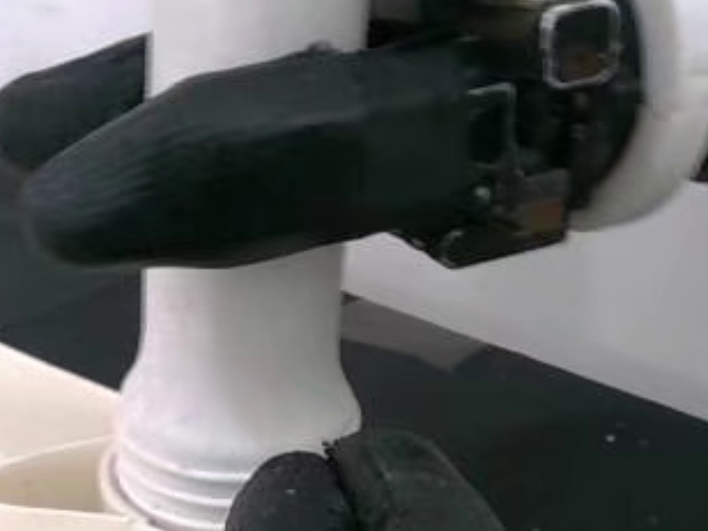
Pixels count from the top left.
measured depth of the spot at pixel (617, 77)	16 cm.
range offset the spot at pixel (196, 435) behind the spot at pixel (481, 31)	3 cm.
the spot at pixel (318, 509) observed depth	8 cm.
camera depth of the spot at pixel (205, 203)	12 cm.
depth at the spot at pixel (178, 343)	18 cm.
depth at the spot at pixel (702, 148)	17 cm.
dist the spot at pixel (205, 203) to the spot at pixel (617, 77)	8 cm.
